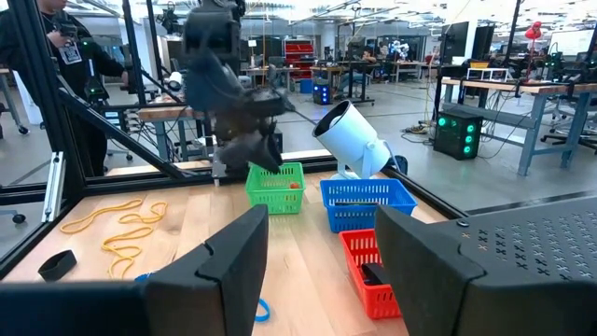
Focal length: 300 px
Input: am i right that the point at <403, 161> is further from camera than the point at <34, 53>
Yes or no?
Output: Yes
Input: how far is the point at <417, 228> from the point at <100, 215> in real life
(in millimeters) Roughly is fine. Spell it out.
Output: Six hundred seventy-three millimetres
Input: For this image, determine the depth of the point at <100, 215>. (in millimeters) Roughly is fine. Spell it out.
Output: Six hundred millimetres
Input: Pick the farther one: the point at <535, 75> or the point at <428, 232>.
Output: The point at <535, 75>
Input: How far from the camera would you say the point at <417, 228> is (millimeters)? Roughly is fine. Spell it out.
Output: Eighty-four millimetres
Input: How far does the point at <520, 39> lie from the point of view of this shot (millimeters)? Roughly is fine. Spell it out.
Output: Three thousand one hundred seventy-four millimetres
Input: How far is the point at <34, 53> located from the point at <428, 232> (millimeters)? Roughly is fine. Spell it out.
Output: Seven hundred forty-eight millimetres
